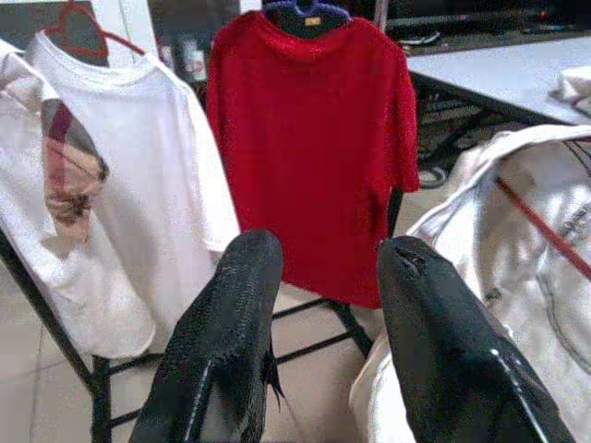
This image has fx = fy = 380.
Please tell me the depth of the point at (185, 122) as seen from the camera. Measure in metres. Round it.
0.50 metres from the camera.

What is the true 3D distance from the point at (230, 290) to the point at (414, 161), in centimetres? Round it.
~61 centimetres

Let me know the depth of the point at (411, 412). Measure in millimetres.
About 76 millimetres.

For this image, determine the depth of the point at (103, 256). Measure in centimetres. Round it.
59 centimetres or so.

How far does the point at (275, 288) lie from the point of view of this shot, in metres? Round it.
I'd estimate 0.09 metres.

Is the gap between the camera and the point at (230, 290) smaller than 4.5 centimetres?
No

